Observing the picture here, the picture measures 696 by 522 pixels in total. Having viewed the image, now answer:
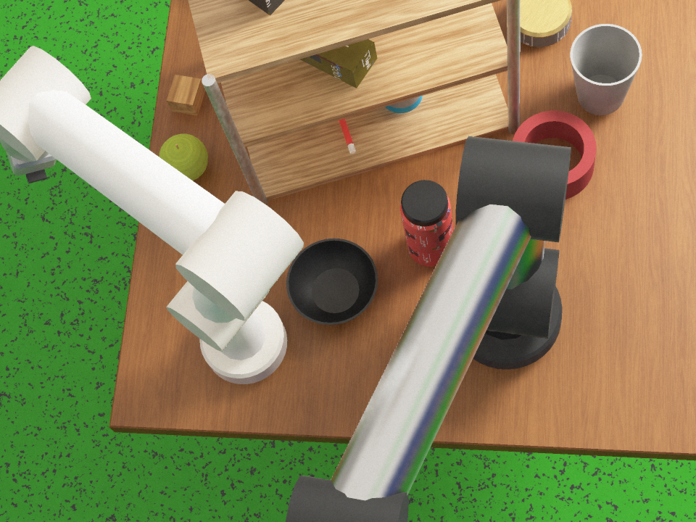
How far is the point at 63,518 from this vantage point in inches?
89.34

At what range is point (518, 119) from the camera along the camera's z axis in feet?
5.608

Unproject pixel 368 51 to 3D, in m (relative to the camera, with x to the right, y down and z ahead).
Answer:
(0.025, -0.250, 1.573)

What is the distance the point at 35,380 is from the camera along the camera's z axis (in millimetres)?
2367

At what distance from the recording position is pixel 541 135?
172.2 cm

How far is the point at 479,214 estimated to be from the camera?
1418 millimetres

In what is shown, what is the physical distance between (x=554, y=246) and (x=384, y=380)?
0.390 m

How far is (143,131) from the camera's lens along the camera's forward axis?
8.290 feet

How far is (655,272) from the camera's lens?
1.650 m

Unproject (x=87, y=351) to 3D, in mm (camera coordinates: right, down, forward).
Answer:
(-470, 164, 2376)

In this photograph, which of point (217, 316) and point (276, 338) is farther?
point (276, 338)

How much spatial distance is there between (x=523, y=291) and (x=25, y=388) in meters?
1.182

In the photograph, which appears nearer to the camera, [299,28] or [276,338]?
[299,28]

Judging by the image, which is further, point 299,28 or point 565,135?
point 565,135

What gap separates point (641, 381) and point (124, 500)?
3.386 feet

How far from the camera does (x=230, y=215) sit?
119.0 cm

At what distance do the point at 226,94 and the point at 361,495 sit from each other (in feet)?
1.784
